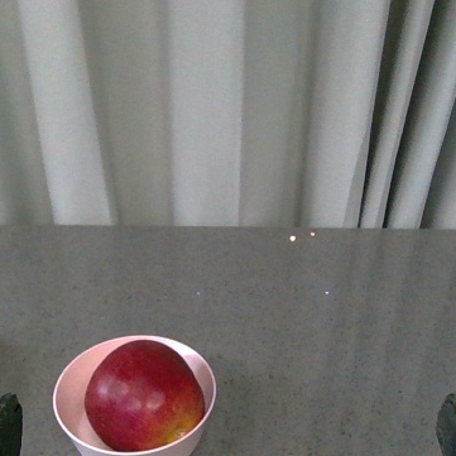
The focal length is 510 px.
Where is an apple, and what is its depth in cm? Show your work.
Pixel: (144, 399)
Edge pixels: (89, 421), (191, 370)
Apparent span = √((191 − 89)² + (421 − 370)²) = 114 px
Physical span ≈ 8.2 cm
Distance = focal length × physical span ÷ apparent span = 510 × 8.2 ÷ 114 = 36.7 cm
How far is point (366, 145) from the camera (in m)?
0.618
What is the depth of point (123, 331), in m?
0.515
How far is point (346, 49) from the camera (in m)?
0.560
